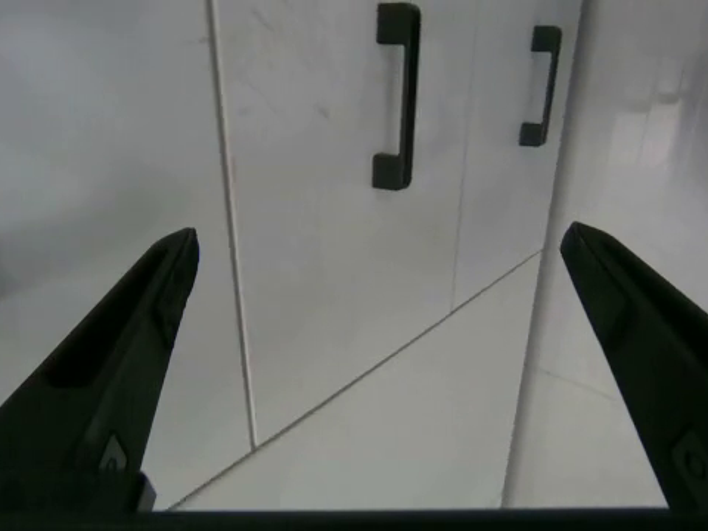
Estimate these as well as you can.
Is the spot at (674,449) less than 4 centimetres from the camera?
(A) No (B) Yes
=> A
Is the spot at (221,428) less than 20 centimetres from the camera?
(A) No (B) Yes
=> A
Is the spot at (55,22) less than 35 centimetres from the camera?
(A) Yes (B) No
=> A
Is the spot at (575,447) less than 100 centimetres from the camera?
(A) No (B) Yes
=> B
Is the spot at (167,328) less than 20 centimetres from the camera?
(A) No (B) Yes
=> B
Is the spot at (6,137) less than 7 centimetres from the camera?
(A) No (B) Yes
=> A
